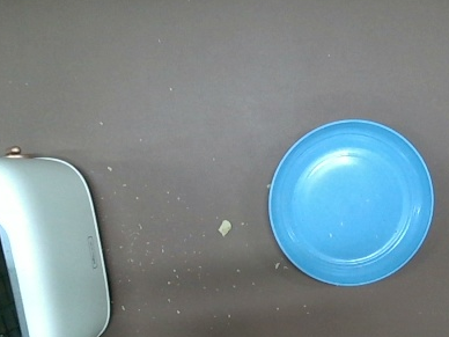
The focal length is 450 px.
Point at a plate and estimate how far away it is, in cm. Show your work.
Pixel: (351, 200)
Opposite edges: (269, 203), (433, 203)
Apparent size = 433 - 269 = 164 px
True size ≈ 19.8 cm
Distance from the camera = focal length × true size / apparent size = 450 × 19.8 / 164 = 54.3 cm
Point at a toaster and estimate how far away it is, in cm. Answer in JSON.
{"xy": [14, 213], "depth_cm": 39.4}
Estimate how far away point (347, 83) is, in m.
0.54
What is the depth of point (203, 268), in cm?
56.6
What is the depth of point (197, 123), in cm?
54.2
